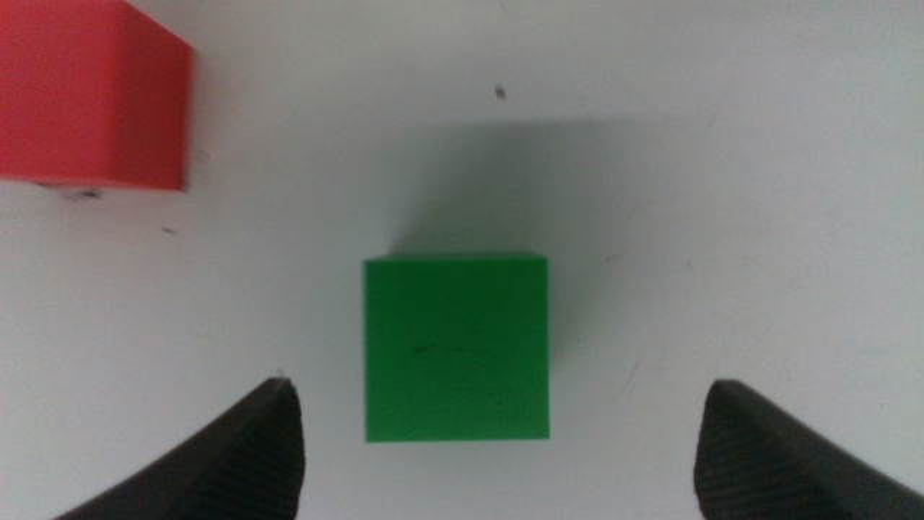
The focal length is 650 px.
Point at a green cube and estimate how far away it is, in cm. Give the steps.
Position in the image: (456, 305)
Edges: (454, 256), (457, 440)
Apparent span = √((457 − 454)² + (440 − 256)²) = 184 px
Real span ≈ 4.8 cm
Distance from the camera = focal length × real span ÷ apparent span = 650 × 4.8 ÷ 184 = 17.0 cm
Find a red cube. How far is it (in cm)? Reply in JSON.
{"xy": [94, 64], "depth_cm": 16.1}
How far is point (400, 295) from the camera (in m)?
0.170
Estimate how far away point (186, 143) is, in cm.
22.2
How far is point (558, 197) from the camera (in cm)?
22.6
